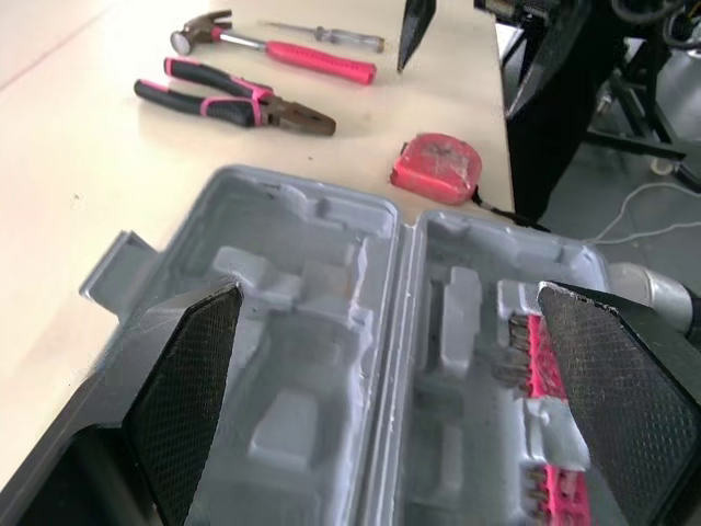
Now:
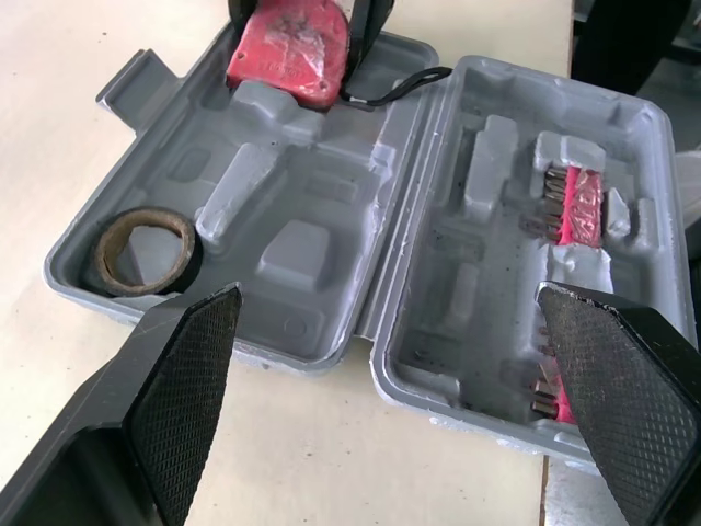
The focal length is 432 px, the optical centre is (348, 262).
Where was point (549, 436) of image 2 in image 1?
out of view
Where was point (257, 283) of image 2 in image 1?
[251, 468]
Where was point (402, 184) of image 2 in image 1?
[383, 351]
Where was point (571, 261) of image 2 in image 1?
[545, 414]
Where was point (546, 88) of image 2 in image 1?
[498, 235]
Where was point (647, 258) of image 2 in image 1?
hidden
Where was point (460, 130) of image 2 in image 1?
[429, 284]
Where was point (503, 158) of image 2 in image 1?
[470, 310]
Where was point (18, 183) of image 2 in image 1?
out of view
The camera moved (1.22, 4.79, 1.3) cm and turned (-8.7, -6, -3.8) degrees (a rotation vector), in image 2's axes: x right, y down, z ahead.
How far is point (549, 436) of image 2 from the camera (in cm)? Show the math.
Same point in image 1: out of view, so can't triangulate
Estimated depth: about 13.9 cm
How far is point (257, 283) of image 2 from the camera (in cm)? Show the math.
Same point in image 1: (251, 468)
Lens distortion: small
With the camera's turn undone = (251, 468) rotated by (8.7, 6, 3.8) degrees = (291, 385)
Disparity in y = 385 - 283 = 102 px
Pixels from centre = 385 - 262 = 123 px
Depth = (focal length * move down - pixels from centre * move ahead) / disparity = (432 * 4.79 - 123 * 1.3) / 102 = (2069.28 - 159.9) / 102 = 1909.38 / 102 = 18.7 cm
